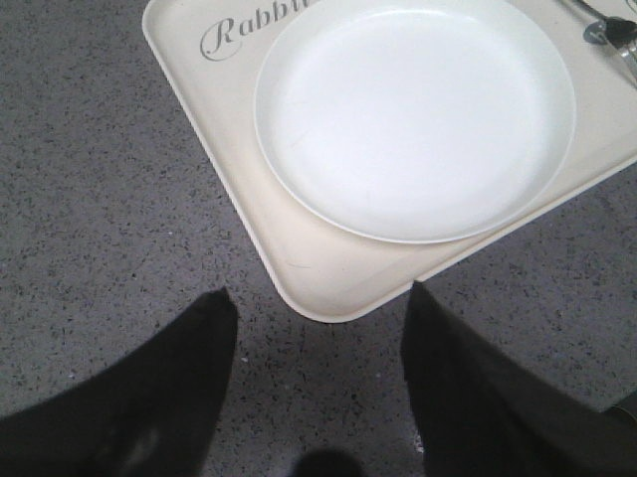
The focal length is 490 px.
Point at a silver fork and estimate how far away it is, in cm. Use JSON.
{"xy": [618, 32], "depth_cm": 30.1}
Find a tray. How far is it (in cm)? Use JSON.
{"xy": [332, 273], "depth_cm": 27.0}
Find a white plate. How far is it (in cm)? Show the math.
Location: (414, 119)
Edges: (255, 121), (574, 121)
Apparent size = 574 - 255 = 319 px
Real size ≈ 18.4 cm
Distance from the camera = focal length · real size / apparent size = 490 · 18.4 / 319 = 28.3 cm
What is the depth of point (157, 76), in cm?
33.5
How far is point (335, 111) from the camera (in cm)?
31.0
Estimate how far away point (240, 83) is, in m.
0.325
